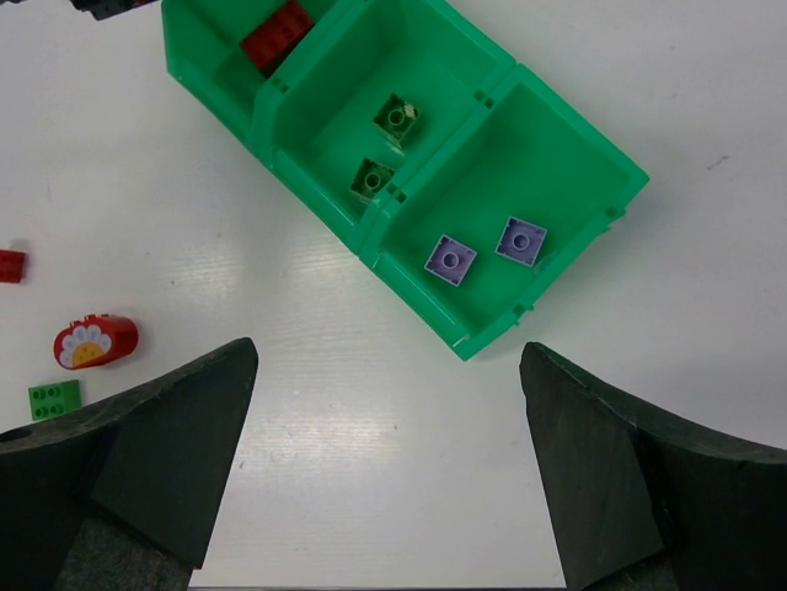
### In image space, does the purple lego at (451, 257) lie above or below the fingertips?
above

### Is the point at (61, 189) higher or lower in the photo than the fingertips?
higher

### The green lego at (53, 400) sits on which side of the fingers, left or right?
left

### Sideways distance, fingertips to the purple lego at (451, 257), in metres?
0.04 right

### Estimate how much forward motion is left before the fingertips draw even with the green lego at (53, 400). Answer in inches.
5

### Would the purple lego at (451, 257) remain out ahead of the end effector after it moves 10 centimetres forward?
yes

